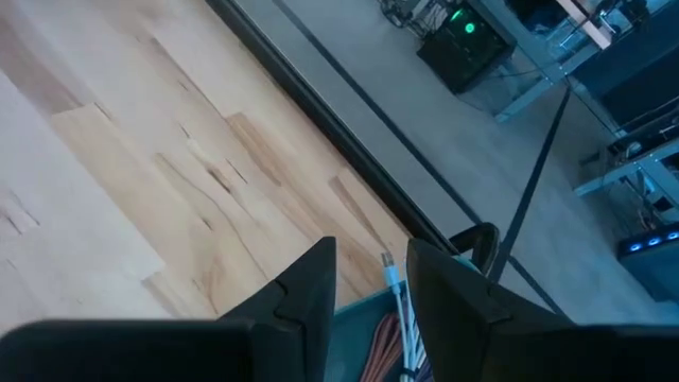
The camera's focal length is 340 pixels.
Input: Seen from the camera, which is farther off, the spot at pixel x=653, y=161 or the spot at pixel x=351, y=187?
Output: That would be the spot at pixel x=653, y=161.
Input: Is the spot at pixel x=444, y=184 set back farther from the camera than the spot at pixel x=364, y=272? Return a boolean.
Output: True
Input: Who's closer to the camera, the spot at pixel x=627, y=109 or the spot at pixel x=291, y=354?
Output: The spot at pixel x=291, y=354 is in front.
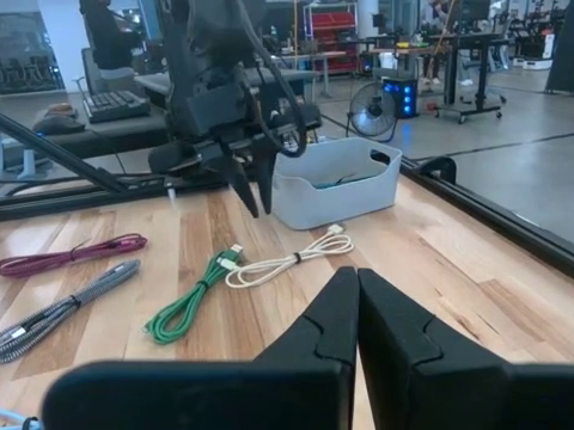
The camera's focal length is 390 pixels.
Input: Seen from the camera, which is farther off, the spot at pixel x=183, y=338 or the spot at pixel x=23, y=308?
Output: That would be the spot at pixel x=23, y=308.
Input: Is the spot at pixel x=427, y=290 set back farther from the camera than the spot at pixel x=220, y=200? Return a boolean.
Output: False
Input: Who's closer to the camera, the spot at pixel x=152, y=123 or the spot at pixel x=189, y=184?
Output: The spot at pixel x=189, y=184 is in front.
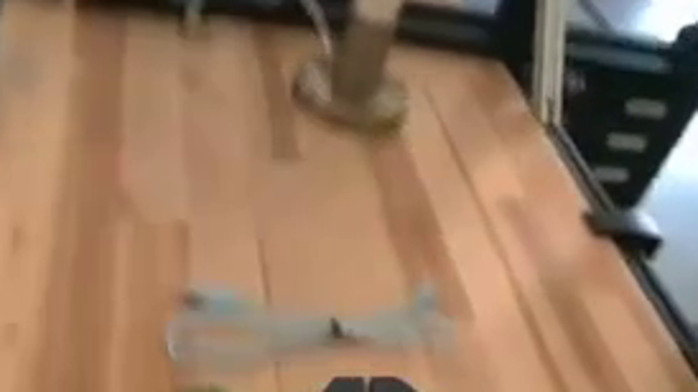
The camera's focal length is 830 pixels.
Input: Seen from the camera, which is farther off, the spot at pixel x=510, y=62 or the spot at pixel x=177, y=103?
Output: That would be the spot at pixel x=510, y=62.
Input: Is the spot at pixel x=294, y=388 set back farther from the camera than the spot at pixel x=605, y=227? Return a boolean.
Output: False
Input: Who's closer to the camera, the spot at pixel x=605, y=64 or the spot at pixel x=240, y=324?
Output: The spot at pixel x=240, y=324 is in front.
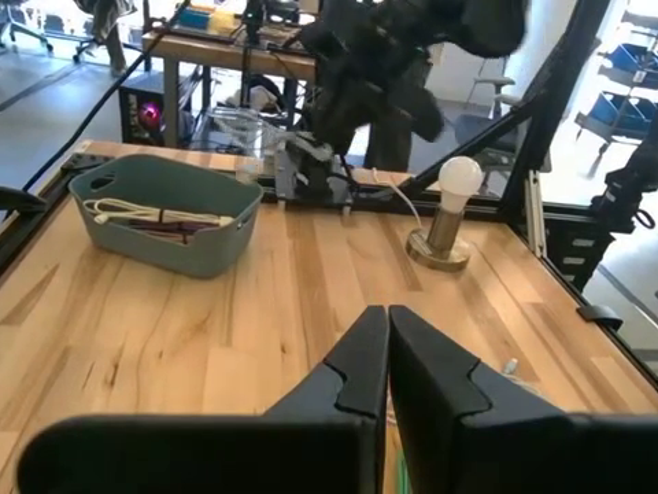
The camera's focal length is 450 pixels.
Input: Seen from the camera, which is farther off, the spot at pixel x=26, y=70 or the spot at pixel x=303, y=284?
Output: That would be the spot at pixel x=26, y=70.
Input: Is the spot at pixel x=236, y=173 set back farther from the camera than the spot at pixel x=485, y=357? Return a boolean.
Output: True
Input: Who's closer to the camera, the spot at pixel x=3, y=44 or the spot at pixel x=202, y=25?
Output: The spot at pixel x=202, y=25 is in front.
